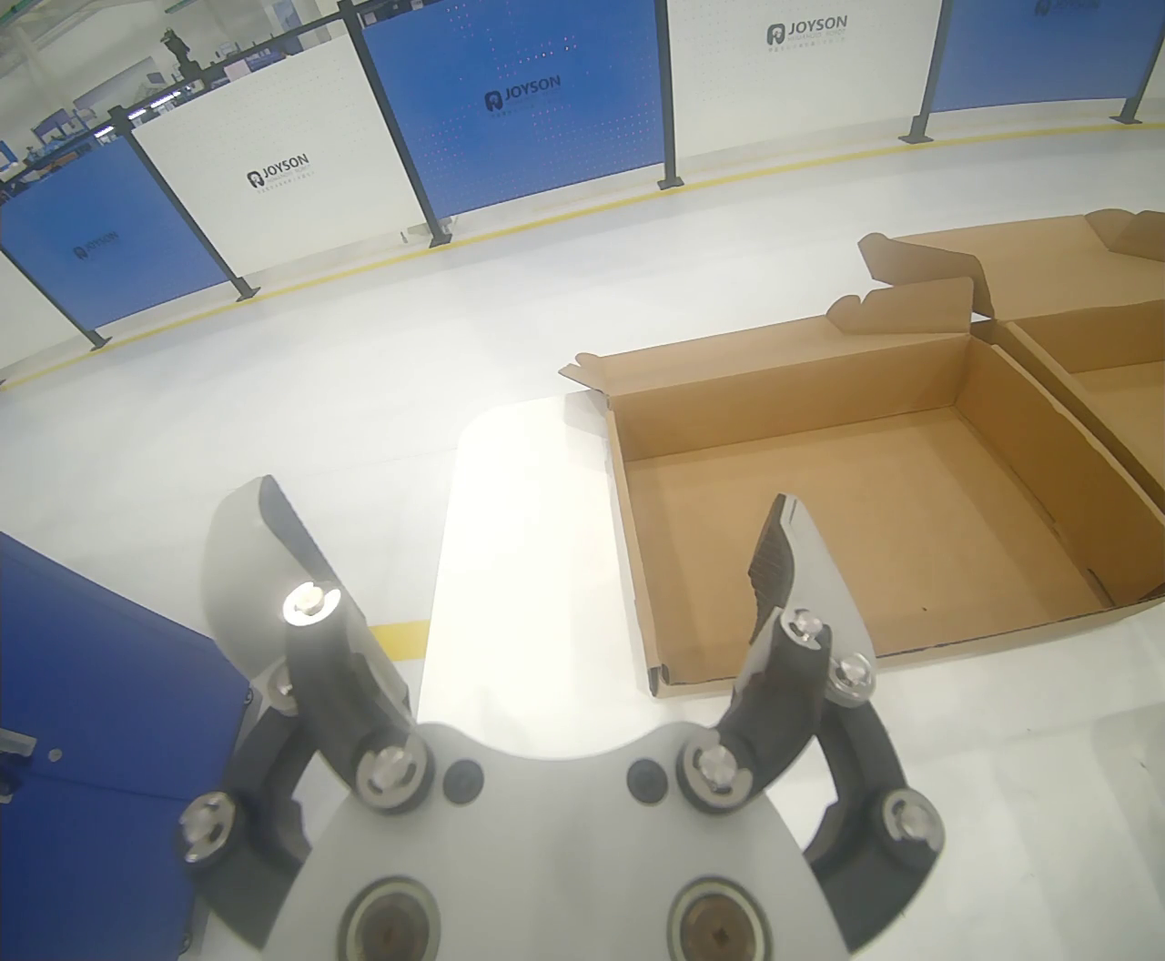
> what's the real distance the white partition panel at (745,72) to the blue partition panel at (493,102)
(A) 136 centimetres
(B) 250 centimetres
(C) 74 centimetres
A
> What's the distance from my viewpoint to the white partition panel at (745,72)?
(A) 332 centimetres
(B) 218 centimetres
B
